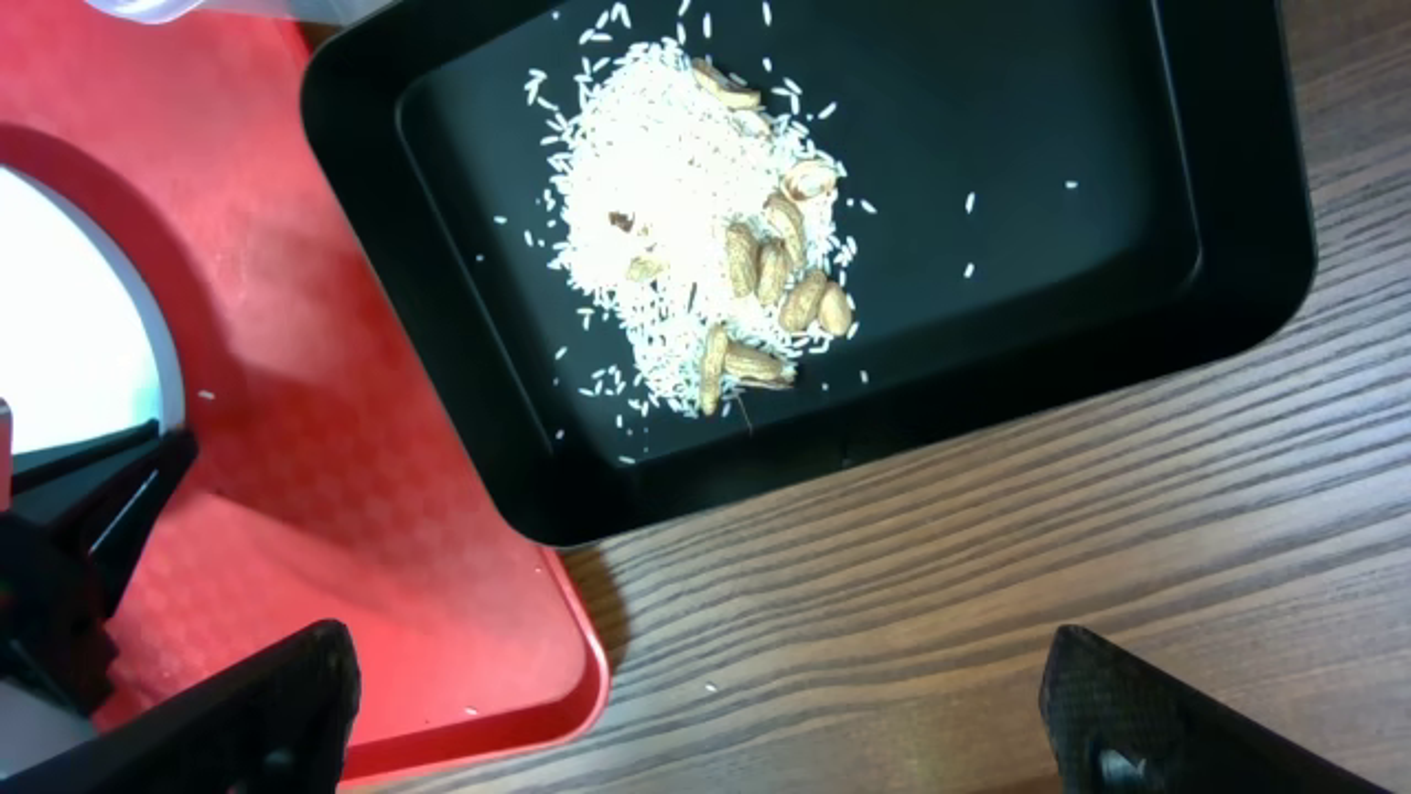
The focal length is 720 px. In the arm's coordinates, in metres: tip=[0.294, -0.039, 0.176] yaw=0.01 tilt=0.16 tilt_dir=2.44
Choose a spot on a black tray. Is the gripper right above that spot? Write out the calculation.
Black tray: pixel (1010, 98)
Spot straight below the gripper: (762, 335)
Offset right in the image ≈ 0.078 m
Offset up in the image ≈ 0.081 m
Image right, in the arm's axes = (cos(yaw), sin(yaw)) = (cos(0.01), sin(0.01)) = (1.000, 0.010)
Image up, in the arm's axes = (-sin(yaw), cos(yaw)) = (-0.010, 1.000)
Move = offset right × image right + offset up × image up = 0.078 × (1.000, 0.010) + 0.081 × (-0.010, 1.000) = (0.077, 0.082) m
Target = tip + move = (0.294, -0.039) + (0.077, 0.082) = (0.371, 0.043) m
Distance to move = √(0.077² + 0.082²) = 0.112 m
Lined up (within 0.02 m)? 0.112 ≥ 0.02, so no
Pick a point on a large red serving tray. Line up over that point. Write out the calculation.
Large red serving tray: pixel (331, 521)
Spot straight below the gripper: (762, 335)
Offset right in the image ≈ -0.197 m
Offset up in the image ≈ -0.098 m
Image right, in the arm's axes = (cos(yaw), sin(yaw)) = (cos(0.01), sin(0.01)) = (1.000, 0.010)
Image up, in the arm's axes = (-sin(yaw), cos(yaw)) = (-0.010, 1.000)
Move = offset right × image right + offset up × image up = -0.197 × (1.000, 0.010) + (-0.098) × (-0.010, 1.000) = (-0.196, -0.100) m
Target = tip + move = (0.294, -0.039) + (-0.196, -0.100) = (0.098, -0.139) m
Distance to move = √((-0.196)² + (-0.100)²) = 0.220 m
Lined up before the move (within 0.02 m)? 0.220 ≥ 0.02, so no
